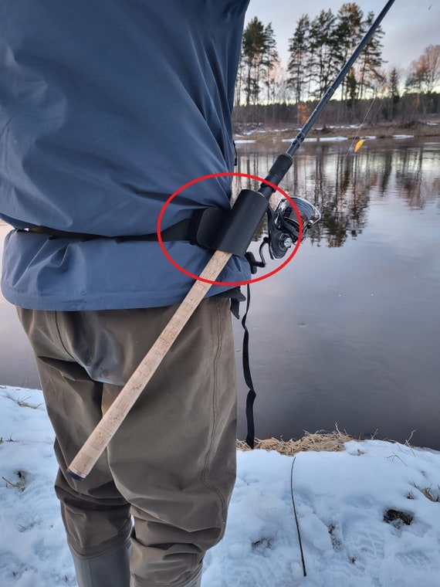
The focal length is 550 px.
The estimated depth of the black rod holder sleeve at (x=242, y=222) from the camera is 87.9 centimeters.
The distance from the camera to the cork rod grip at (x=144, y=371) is 79.5 centimeters.
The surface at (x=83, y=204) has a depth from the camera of 78.2 centimeters.
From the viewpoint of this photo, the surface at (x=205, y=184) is 83.1 centimeters away.
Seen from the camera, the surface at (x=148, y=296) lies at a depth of 80.0 centimeters.
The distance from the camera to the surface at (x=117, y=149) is 76.4 centimeters.
